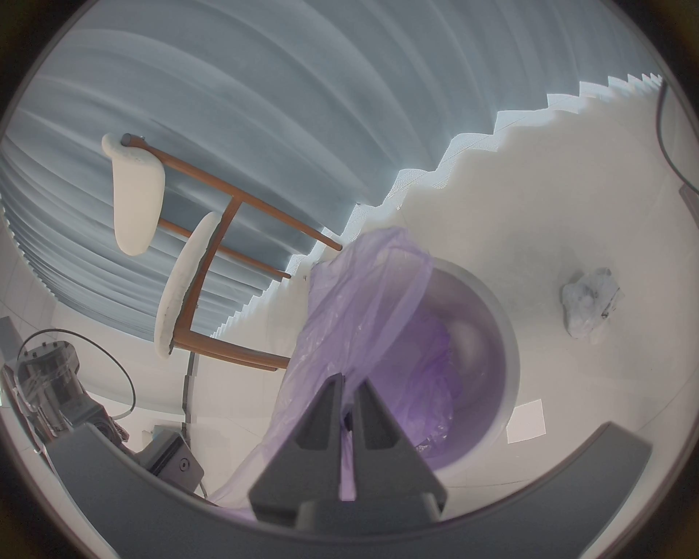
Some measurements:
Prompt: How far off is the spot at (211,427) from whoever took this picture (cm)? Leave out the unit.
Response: 114

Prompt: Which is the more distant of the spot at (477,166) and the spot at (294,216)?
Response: spot at (294,216)

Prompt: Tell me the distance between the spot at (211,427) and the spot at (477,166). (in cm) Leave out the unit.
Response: 234

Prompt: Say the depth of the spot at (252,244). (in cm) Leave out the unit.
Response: 73

